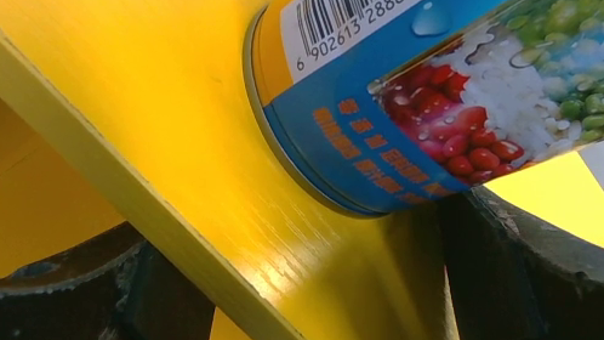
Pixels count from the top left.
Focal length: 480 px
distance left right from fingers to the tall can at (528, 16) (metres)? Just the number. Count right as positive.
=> 0.031
